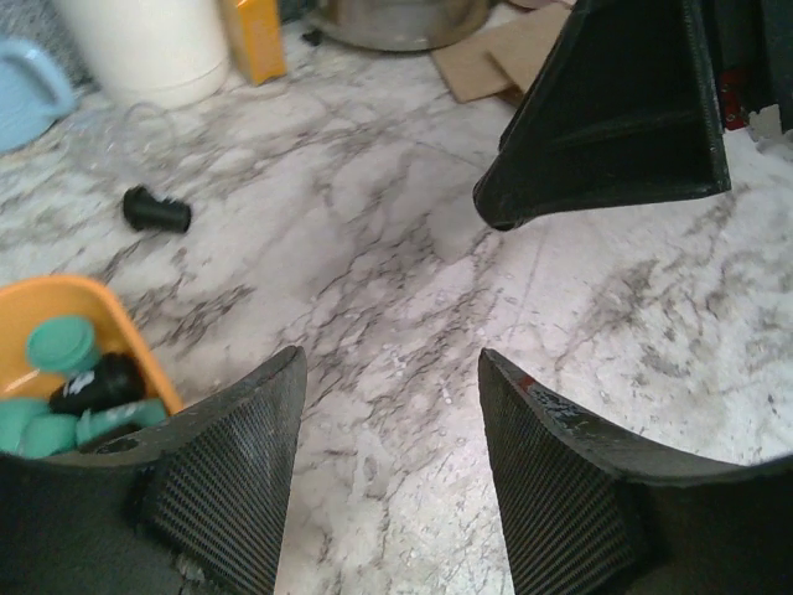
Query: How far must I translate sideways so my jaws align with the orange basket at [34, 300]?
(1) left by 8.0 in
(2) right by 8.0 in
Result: (1) left by 8.0 in
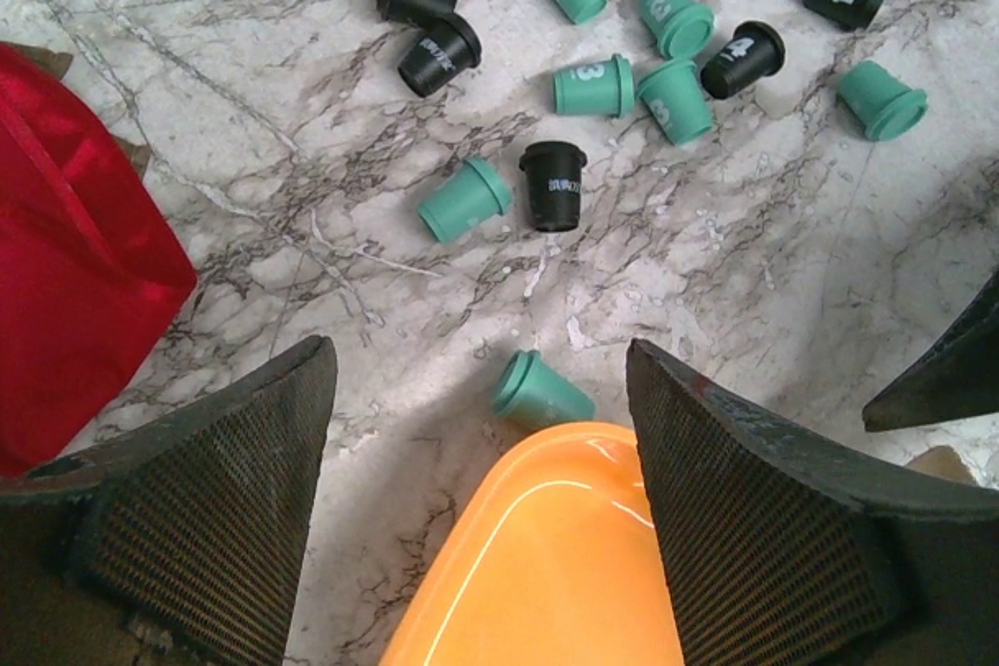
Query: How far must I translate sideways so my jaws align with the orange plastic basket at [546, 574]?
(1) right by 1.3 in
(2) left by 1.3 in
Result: (1) right by 1.3 in
